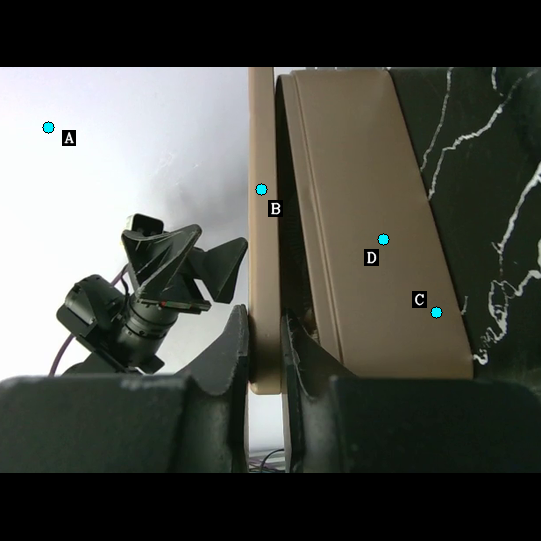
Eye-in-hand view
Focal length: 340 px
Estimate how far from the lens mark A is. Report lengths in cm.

Approximately 43.2 cm.

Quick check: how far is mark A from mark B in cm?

Approximately 42.2 cm.

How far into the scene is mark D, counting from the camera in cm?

Looks like 15.1 cm.

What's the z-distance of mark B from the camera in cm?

Roughly 15.0 cm from the viewpoint.

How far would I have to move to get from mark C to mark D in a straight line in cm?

3.7 cm

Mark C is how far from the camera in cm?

Approximately 14.0 cm.

